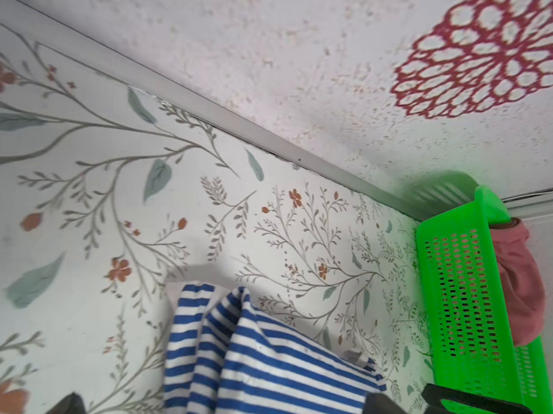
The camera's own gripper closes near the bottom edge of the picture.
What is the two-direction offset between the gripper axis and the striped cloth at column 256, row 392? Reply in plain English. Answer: Shift 1.3 cm right and 7.0 cm down.
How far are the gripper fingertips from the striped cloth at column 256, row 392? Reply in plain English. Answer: Close to 9.4 cm.
